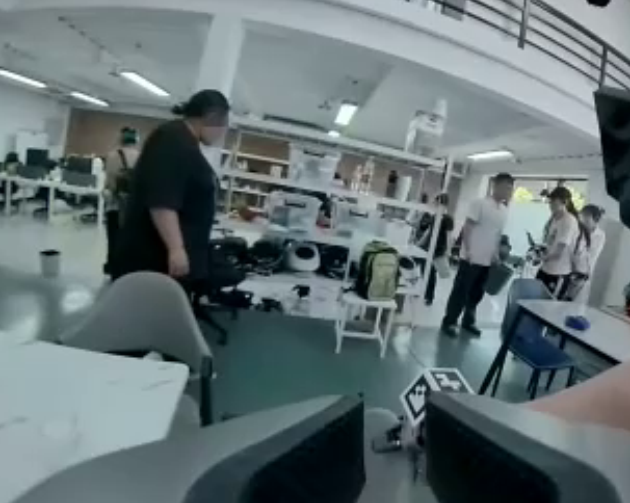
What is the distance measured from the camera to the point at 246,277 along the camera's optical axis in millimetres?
2704

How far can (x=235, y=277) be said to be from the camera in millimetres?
2318

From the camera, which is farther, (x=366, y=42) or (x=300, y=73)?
(x=300, y=73)

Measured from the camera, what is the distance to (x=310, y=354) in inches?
88.82

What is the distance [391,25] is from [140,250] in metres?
2.462

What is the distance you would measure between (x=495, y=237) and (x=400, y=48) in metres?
1.912

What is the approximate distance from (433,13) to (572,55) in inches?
77.08

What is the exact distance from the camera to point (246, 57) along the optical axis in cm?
361.5

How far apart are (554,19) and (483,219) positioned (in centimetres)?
260.0

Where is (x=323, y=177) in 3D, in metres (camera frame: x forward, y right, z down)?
(2.716, 0.061, -0.642)

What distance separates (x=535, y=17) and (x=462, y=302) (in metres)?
3.198

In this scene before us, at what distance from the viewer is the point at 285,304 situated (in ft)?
10.420

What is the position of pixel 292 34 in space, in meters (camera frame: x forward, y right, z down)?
(2.385, -0.268, -1.820)

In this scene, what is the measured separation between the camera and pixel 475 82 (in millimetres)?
2328

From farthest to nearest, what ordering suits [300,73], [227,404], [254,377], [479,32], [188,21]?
[300,73], [188,21], [479,32], [254,377], [227,404]

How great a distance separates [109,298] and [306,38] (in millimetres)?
2436

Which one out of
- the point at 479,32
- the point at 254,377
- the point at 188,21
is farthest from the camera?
the point at 188,21

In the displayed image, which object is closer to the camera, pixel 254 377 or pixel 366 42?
pixel 254 377

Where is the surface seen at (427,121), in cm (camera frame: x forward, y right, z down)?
(254.2, 96.2, -117.3)

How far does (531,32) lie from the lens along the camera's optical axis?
2.417 m

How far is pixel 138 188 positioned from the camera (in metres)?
1.314

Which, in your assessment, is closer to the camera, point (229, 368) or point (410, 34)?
point (229, 368)

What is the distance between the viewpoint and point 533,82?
2.310 metres
